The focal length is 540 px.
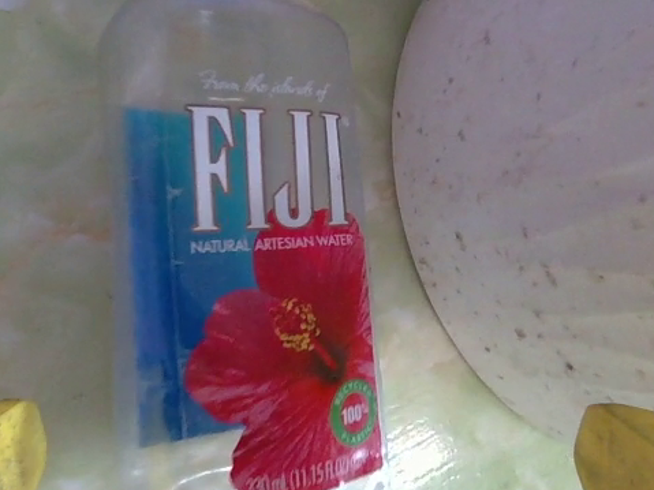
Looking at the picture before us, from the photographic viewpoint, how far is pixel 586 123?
0.319ft

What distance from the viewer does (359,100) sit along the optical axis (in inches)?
6.92

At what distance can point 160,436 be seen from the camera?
9.4 cm

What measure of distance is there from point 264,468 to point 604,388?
80mm

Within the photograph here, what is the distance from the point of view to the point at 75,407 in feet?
0.43

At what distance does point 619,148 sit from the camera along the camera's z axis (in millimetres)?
93

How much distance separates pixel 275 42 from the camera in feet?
0.35

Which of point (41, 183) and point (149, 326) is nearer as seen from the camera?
point (149, 326)

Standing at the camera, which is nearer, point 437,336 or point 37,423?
point 37,423

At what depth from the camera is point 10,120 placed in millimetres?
133

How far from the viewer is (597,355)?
0.392ft

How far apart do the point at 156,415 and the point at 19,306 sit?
60mm

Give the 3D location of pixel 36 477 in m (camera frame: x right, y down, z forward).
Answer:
(-0.051, 0.041, 0.093)

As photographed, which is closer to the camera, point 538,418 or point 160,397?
point 160,397

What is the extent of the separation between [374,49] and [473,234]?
7.8 cm

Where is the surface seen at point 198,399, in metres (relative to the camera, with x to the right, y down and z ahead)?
(-0.023, 0.027, 0.094)

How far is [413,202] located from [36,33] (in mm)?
116

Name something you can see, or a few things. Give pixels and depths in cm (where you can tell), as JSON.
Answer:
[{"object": "clear Fiji bottle", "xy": [243, 270]}, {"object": "bin", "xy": [576, 175], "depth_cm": 10.2}]
